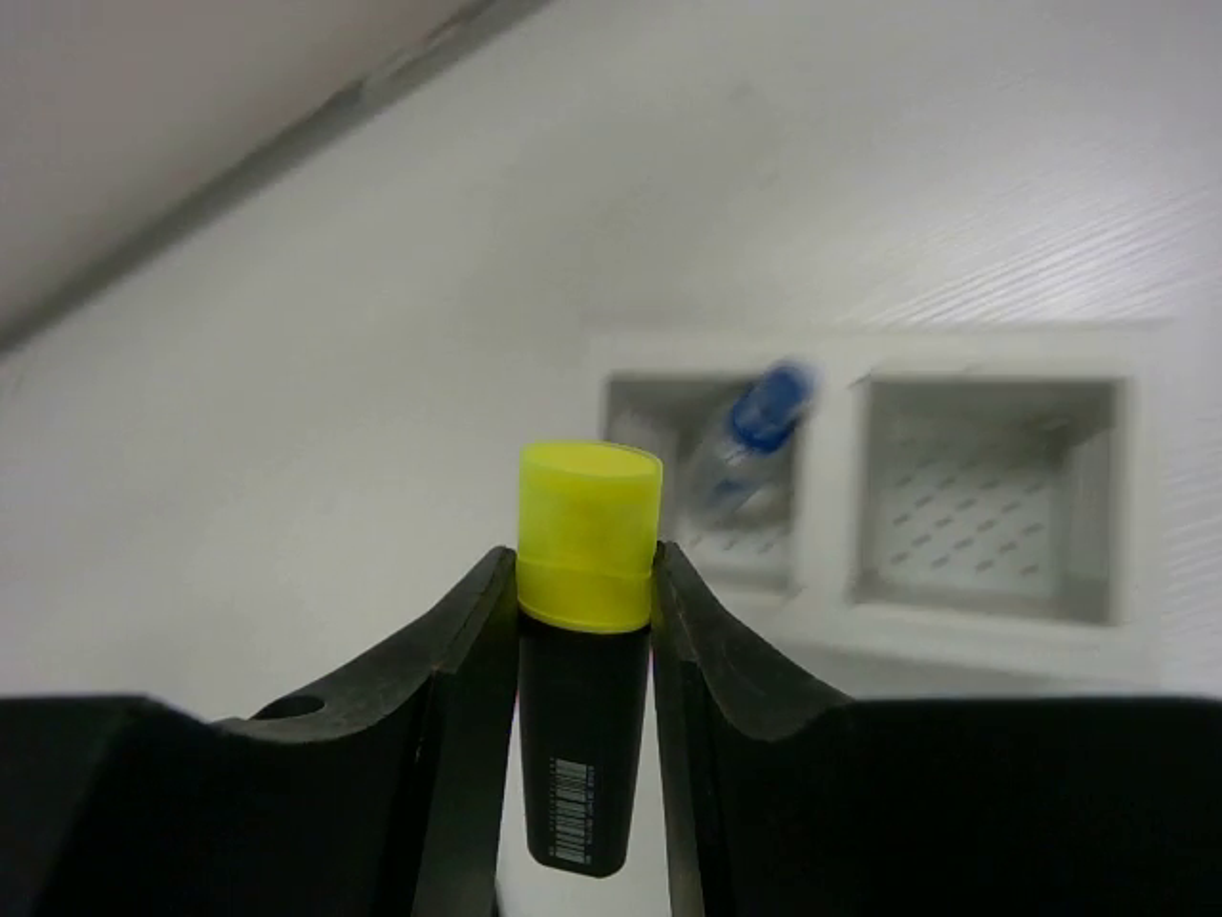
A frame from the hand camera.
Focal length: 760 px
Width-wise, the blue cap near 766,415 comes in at 1.8 centimetres.
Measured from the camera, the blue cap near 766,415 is 24.9 centimetres away.
